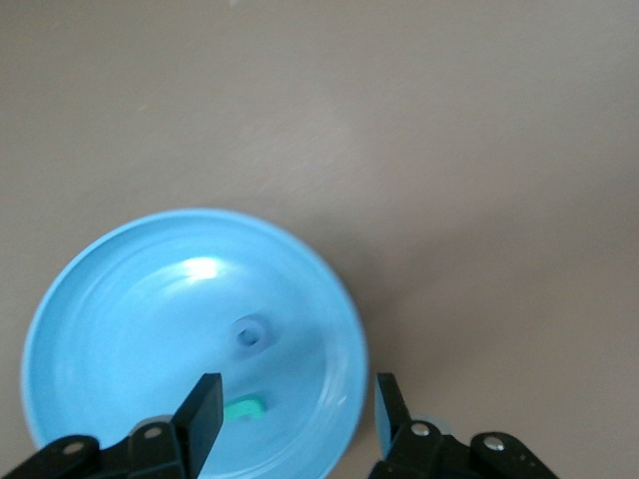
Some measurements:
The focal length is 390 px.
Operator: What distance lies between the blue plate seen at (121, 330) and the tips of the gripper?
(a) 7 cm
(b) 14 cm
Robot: b
